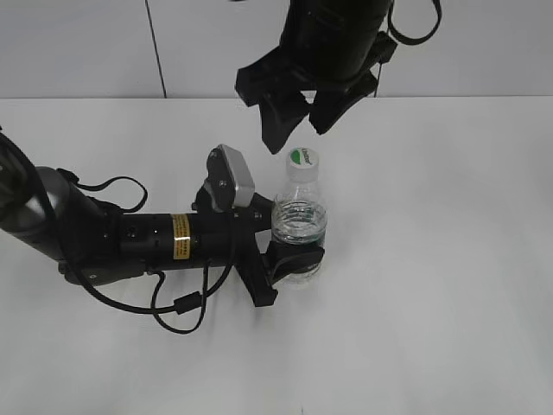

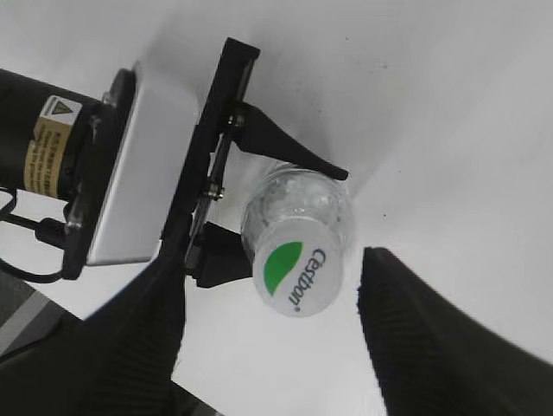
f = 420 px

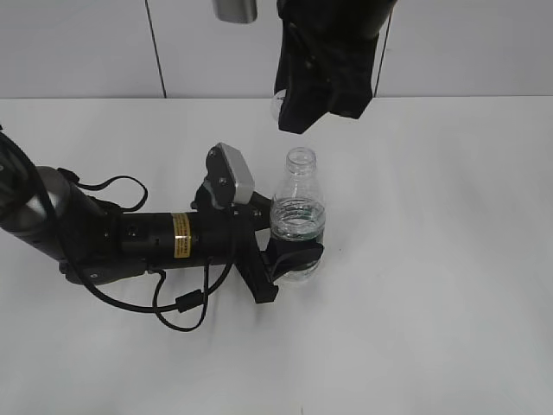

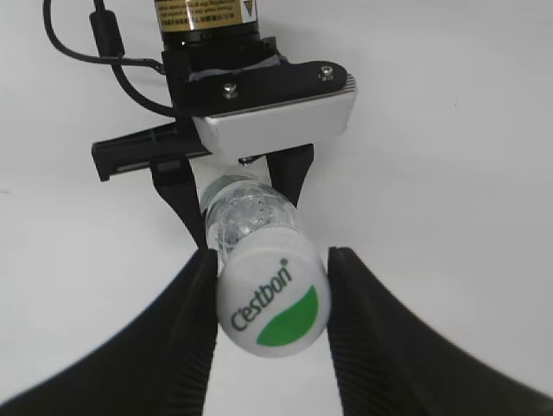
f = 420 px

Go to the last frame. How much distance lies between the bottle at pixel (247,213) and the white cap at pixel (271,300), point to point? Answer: ~12.4 centimeters.
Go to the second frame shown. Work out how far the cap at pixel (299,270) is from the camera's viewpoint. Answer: ~13.9 centimeters.
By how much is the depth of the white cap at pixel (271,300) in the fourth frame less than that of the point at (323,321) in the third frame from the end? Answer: 22.0 centimeters.
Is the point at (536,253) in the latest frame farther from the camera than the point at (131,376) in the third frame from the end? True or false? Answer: True.
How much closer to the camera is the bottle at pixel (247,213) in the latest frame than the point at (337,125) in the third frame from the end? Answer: 7.6 centimeters.
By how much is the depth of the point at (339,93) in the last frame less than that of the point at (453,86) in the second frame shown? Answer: 10.9 centimeters.
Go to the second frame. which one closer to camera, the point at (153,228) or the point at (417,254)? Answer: The point at (153,228).
